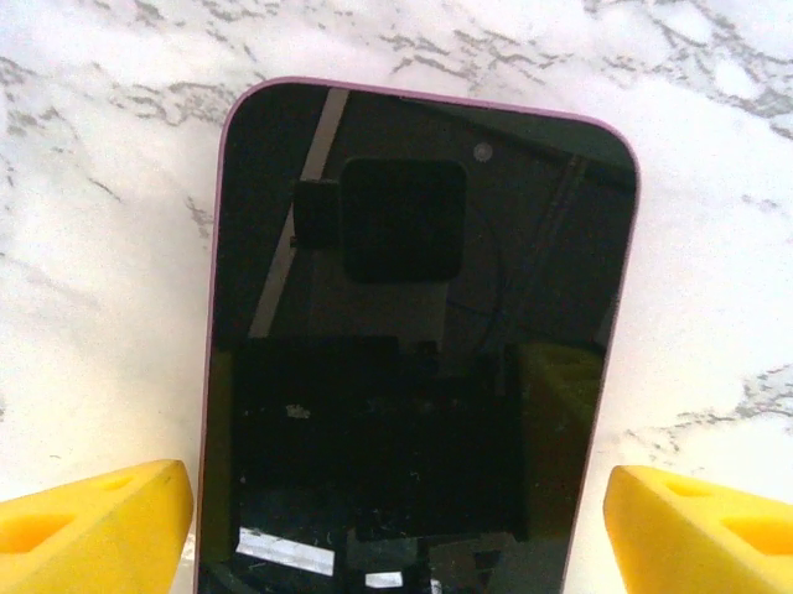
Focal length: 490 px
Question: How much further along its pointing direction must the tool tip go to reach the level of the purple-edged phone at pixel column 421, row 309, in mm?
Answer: 7 millimeters

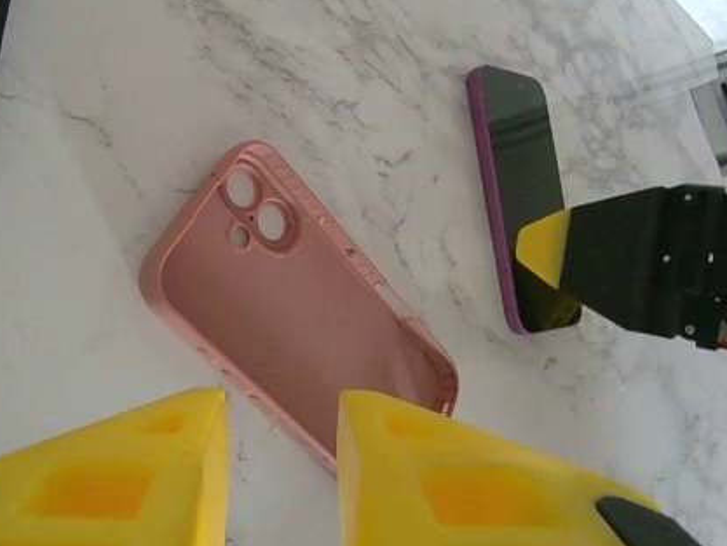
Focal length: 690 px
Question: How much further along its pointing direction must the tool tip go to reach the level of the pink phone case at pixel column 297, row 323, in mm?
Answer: 133 millimeters

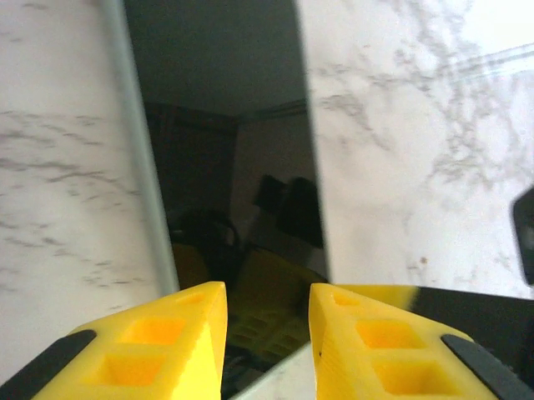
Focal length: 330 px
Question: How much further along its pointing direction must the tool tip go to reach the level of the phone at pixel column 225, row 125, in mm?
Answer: 48 millimeters

